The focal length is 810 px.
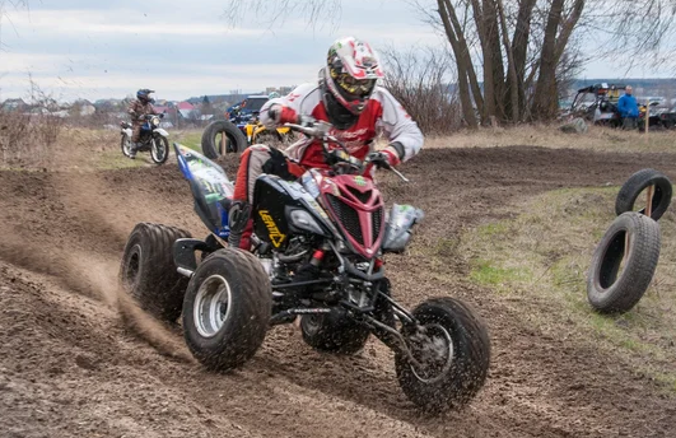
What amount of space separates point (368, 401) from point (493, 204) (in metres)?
8.07

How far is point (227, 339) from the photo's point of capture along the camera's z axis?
15.1 feet

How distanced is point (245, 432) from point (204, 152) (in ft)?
38.6

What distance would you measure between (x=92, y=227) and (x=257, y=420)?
5390 millimetres

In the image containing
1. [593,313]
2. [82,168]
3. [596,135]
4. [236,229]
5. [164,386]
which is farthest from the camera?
[596,135]

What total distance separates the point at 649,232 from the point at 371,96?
3430mm

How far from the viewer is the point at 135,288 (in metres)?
6.38

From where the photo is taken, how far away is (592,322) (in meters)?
7.37

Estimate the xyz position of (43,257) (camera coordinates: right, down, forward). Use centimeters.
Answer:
(-269, 36, 747)

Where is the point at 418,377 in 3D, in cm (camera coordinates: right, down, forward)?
(49, 97, 498)

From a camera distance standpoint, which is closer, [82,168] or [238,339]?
[238,339]

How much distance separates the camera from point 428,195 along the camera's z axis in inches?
526

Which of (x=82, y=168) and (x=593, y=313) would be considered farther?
(x=82, y=168)

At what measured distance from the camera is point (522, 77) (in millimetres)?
28171

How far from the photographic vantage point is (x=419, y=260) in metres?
9.57

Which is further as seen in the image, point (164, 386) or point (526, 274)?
point (526, 274)

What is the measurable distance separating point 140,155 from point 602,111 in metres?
17.6

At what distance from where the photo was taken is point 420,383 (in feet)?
16.3

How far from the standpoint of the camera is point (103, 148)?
19.8 m

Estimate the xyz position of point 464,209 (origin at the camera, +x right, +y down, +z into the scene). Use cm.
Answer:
(191, -14, 1231)

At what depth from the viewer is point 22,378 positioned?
4007 millimetres

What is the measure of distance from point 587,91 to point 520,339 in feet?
88.3

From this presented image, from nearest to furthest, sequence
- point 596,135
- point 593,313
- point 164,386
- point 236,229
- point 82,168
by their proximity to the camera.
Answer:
point 164,386 → point 236,229 → point 593,313 → point 82,168 → point 596,135
